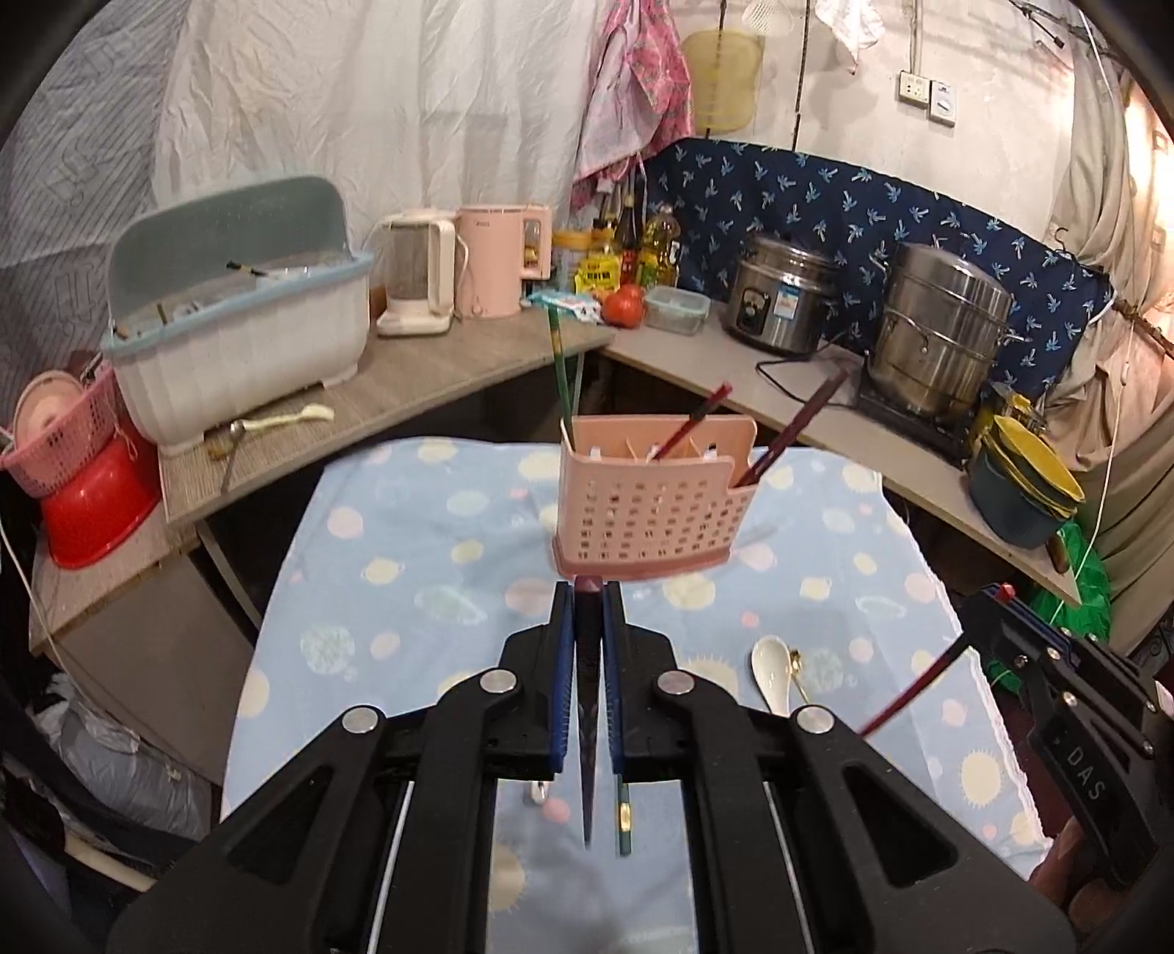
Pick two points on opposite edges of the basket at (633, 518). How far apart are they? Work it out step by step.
Actual size ≈ 15.9 cm
Opposite edges: (653, 415), (655, 576)
Size in pixels = √((655 - 653)² + (576 - 415)²) = 161 px
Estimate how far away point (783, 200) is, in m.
1.00
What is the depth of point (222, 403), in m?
0.44
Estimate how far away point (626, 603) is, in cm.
41.9
